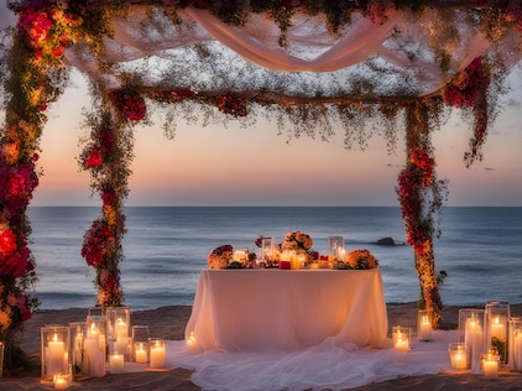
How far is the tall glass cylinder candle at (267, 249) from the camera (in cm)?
827.3
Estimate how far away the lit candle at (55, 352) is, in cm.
622.7
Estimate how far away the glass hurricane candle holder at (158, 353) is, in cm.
709.4
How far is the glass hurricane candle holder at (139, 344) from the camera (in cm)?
744.3
